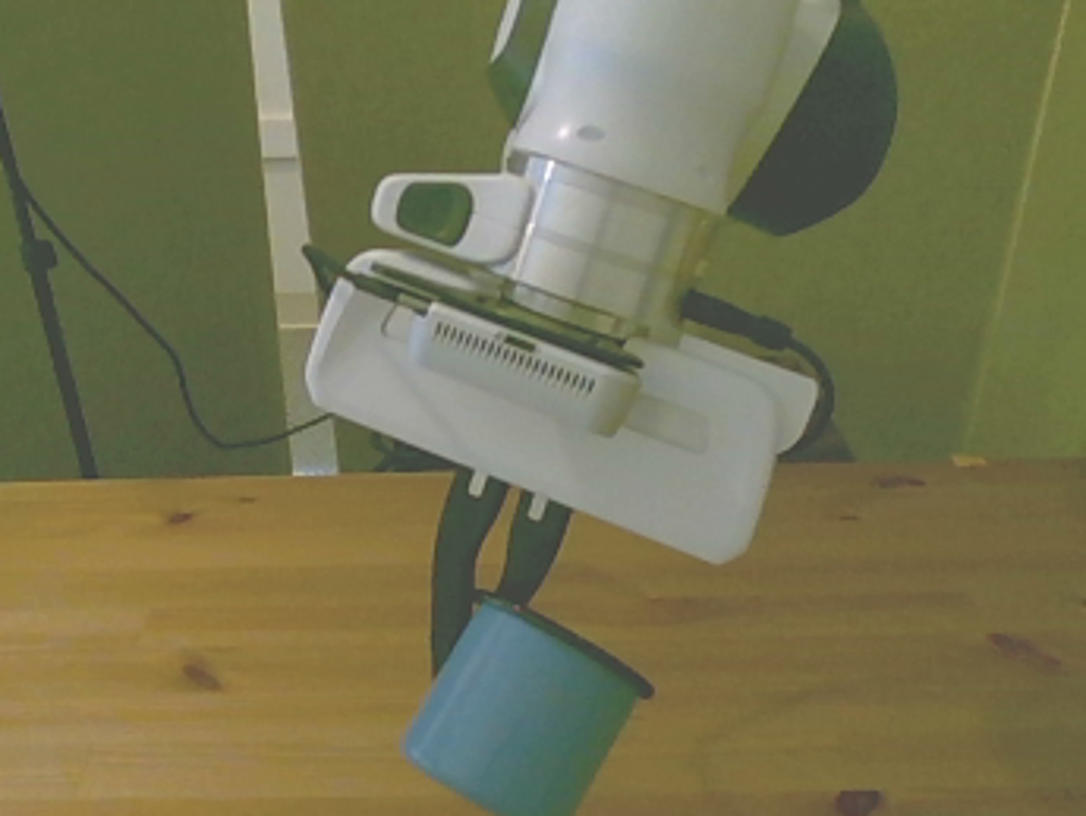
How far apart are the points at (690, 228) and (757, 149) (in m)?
0.098
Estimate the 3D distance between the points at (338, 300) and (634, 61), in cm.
15.1
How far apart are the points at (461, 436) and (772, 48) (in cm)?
18.6
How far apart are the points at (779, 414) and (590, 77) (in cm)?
14.3
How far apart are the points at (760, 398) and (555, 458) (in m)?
0.084
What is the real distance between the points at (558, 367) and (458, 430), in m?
0.049
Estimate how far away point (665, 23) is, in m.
0.433
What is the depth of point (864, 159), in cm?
54.1
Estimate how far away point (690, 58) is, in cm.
43.6
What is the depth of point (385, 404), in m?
0.522
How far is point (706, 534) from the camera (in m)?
0.490
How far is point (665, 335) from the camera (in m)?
0.483
